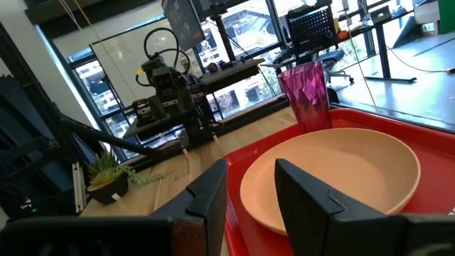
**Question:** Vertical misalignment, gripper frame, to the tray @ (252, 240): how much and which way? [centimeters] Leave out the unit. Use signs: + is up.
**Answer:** -20.6

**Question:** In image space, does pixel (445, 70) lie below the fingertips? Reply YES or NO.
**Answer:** NO

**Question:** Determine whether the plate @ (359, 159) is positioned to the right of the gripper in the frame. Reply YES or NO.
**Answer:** YES

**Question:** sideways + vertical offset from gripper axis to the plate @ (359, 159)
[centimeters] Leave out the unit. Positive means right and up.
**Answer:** [20.2, -12.8]

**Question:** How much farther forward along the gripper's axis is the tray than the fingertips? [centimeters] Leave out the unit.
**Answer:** 15.0

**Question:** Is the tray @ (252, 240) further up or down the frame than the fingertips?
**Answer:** down

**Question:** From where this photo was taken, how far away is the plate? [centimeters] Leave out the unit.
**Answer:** 38.3

